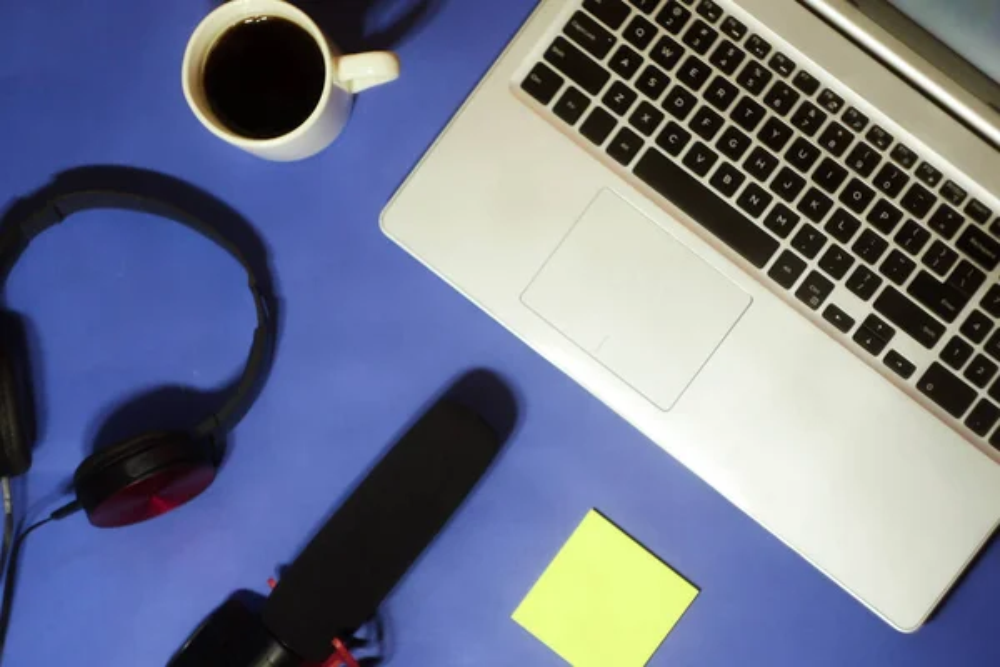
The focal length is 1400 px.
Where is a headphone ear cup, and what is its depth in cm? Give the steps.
Location: (144, 477)
Edges: (77, 499), (212, 456)
Span in the image = sqrt((212 - 77)**2 + (499 - 456)**2) = 142 px
Real span ~ 7.5 cm
Depth = focal length * real span / span in the image = 1400 * 7.5 / 142 = 73.9 cm
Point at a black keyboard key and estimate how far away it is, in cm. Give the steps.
Location: (707, 209)
Edges: (640, 159), (770, 257)
Span in the image = sqrt((770 - 640)**2 + (257 - 159)**2) = 163 px
Real span ~ 8.9 cm
Depth = focal length * real span / span in the image = 1400 * 8.9 / 163 = 76.4 cm
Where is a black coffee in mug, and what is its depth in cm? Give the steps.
Location: (264, 77)
Edges: (222, 124), (307, 32)
Span in the image = sqrt((307 - 222)**2 + (124 - 32)**2) = 125 px
Real span ~ 6.8 cm
Depth = focal length * real span / span in the image = 1400 * 6.8 / 125 = 76.2 cm
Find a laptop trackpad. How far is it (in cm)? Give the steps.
Location: (635, 299)
Edges: (562, 242), (710, 356)
Span in the image = sqrt((710 - 562)**2 + (356 - 242)**2) = 187 px
Real span ~ 10.3 cm
Depth = focal length * real span / span in the image = 1400 * 10.3 / 187 = 77.1 cm
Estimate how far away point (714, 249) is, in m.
0.77
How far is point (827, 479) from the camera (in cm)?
76.0
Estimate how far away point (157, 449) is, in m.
0.74
